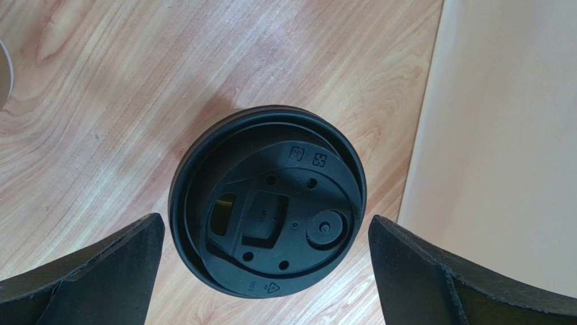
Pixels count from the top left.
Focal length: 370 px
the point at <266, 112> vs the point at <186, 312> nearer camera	the point at <266, 112>
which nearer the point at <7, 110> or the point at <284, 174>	the point at <284, 174>
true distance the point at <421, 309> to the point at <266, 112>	8 centimeters
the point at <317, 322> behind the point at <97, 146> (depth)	10 centimeters
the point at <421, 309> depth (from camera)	10 centimeters
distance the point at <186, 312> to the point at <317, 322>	11 centimeters
